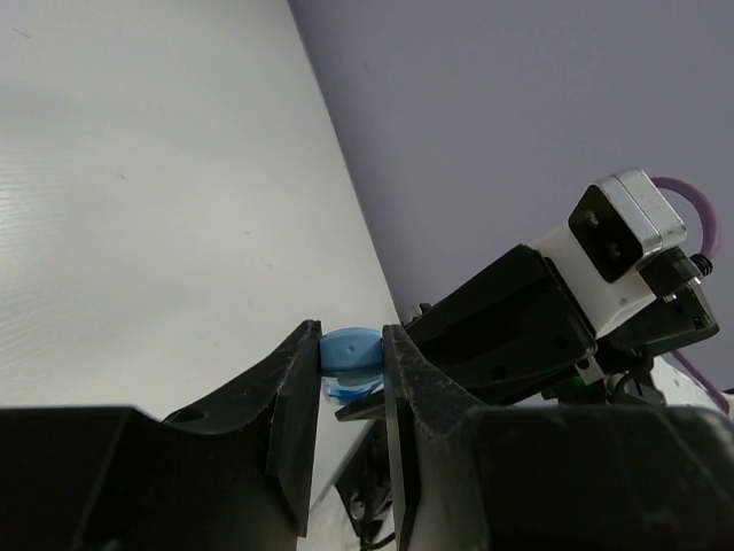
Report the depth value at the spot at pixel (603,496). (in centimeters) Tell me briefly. Somewhere near 3.0 centimetres.
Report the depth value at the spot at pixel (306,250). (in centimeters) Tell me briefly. Somewhere near 56.1 centimetres.
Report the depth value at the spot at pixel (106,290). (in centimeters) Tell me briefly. Somewhere near 30.8 centimetres.
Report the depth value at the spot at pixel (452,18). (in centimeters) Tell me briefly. Somewhere near 67.8 centimetres.
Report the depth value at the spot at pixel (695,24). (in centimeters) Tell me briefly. Somewhere near 57.9 centimetres.
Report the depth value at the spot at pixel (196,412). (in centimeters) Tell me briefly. Somewhere near 7.5 centimetres.
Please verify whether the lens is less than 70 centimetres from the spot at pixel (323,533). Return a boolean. True
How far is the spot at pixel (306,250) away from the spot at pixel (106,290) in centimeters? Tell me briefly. Just about 27.6 centimetres.
